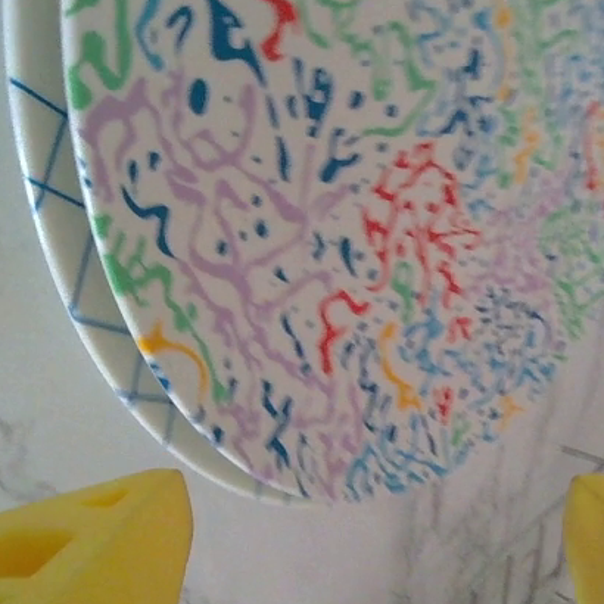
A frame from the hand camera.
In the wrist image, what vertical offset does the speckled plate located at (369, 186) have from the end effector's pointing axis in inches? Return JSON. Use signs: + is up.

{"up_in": 1.2}

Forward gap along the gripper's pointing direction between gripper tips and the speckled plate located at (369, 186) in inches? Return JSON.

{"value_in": 2.9}

